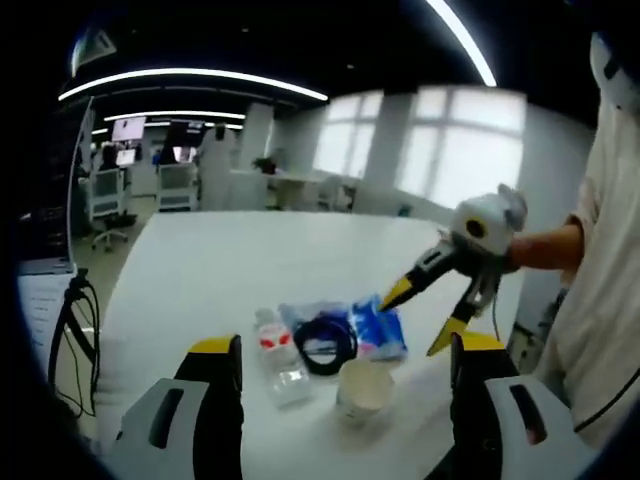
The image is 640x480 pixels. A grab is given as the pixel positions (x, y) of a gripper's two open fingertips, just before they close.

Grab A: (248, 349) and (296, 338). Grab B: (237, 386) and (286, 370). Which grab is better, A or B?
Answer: A

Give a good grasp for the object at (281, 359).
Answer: [[256, 366], [303, 355]]

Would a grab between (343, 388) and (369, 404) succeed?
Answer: No

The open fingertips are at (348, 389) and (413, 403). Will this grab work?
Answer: No

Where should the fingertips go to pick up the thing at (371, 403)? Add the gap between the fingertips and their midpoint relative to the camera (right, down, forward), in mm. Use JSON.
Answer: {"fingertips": [[328, 378], [390, 407]], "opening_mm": 90, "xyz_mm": [21, 185, 220]}

